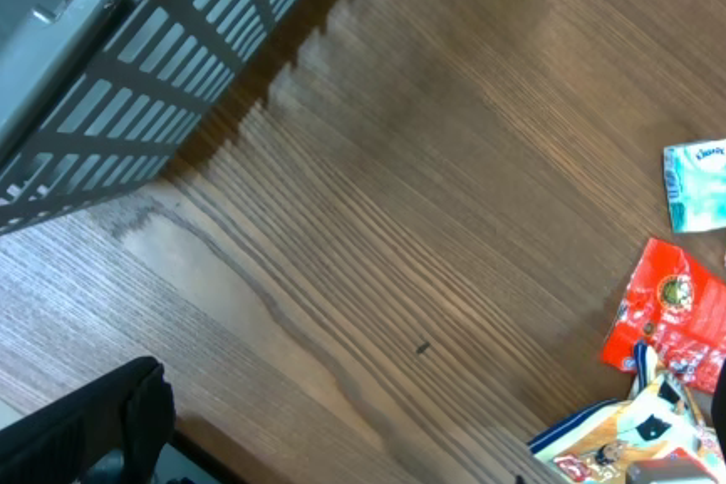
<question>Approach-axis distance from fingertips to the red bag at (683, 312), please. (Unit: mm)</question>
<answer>291 mm</answer>
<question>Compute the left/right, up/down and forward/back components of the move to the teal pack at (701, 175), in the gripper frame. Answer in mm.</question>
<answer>right 210 mm, down 109 mm, forward 335 mm</answer>
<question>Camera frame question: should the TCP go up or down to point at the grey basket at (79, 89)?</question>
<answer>up</answer>
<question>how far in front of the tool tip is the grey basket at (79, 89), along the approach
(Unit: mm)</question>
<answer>122 mm</answer>
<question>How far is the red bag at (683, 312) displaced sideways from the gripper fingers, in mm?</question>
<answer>right 198 mm</answer>
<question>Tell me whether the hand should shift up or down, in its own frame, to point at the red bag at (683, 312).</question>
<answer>down</answer>
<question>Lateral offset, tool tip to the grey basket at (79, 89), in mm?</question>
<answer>left 132 mm</answer>
